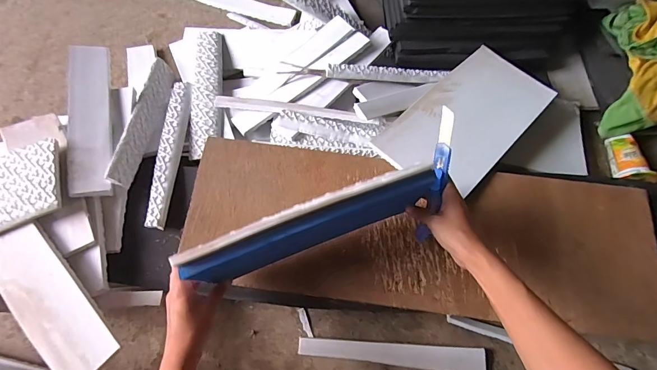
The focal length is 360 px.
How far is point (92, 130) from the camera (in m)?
0.558
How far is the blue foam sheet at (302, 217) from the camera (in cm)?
42.9
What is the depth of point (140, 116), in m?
0.619
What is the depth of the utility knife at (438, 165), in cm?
46.1
